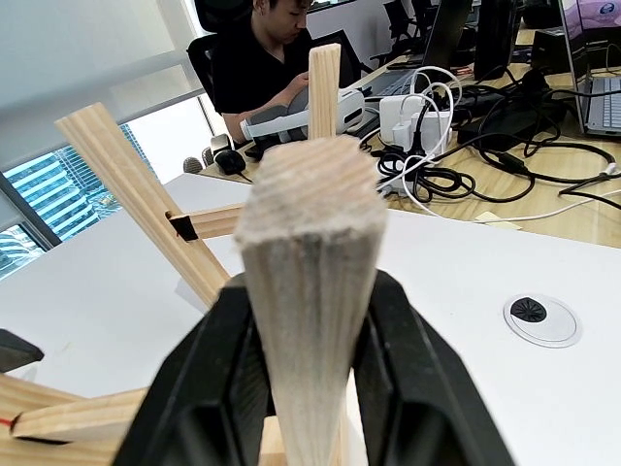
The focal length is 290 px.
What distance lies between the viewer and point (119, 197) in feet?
0.676

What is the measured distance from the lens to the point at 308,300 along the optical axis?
61 millimetres

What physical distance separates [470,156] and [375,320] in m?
0.565

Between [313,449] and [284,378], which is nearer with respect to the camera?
[284,378]

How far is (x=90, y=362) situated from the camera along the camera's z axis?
33.9cm

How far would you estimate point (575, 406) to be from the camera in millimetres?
211

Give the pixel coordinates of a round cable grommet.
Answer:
(541,321)

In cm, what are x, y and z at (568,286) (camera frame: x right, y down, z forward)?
(24.8, 3.5, 28.3)

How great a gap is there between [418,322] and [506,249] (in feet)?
1.106

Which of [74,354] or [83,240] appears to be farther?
[83,240]

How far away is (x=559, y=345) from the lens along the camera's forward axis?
0.245 m

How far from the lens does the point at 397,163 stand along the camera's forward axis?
1.579 feet

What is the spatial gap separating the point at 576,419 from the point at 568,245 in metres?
0.195

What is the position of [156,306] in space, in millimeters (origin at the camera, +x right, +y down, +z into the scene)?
(-201, 73, 388)

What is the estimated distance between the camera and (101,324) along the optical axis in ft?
1.261

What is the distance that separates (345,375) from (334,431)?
31mm

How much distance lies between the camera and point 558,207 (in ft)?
1.254

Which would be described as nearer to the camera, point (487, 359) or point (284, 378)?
point (284, 378)
